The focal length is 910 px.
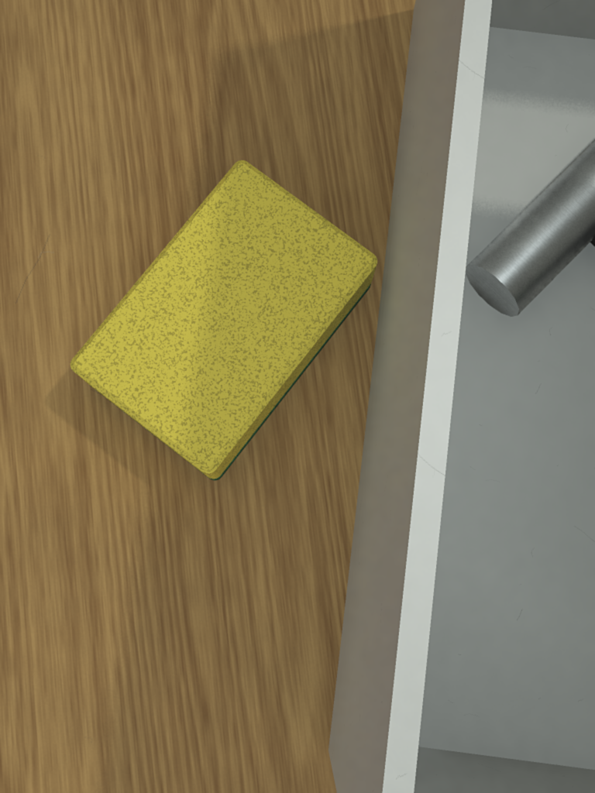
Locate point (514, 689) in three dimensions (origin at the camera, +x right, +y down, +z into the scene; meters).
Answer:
(0.080, 0.108, 0.336)

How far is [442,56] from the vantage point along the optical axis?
23.4 cm

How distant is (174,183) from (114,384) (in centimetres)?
9.6

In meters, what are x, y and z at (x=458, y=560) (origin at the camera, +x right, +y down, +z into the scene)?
(0.060, 0.062, 0.344)

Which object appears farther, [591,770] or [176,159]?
[176,159]

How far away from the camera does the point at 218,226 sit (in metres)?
0.335

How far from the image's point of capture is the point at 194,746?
1.097ft

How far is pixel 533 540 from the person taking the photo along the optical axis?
345 mm

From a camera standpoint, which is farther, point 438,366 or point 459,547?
point 459,547

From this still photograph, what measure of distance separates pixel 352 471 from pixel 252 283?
3.23 inches

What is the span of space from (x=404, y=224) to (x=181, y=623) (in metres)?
0.168

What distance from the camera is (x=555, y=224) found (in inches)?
13.36

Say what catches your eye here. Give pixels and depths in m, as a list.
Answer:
- sponge (226,319): 0.329 m

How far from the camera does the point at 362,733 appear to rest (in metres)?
0.222

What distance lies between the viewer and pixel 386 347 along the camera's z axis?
302mm

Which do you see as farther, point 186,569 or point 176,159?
point 176,159

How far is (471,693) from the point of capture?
33.5 cm

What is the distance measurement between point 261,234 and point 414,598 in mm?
189
